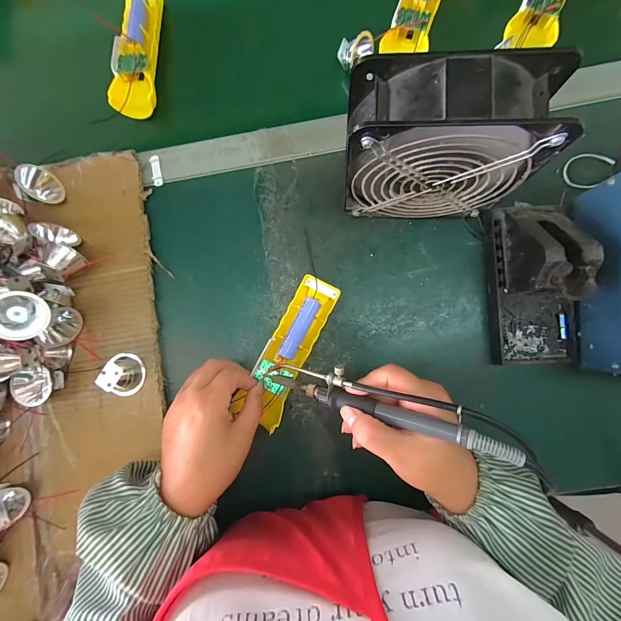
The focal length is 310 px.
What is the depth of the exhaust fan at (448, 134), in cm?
27.1
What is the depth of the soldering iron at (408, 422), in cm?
24.3
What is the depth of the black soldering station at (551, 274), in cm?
29.3
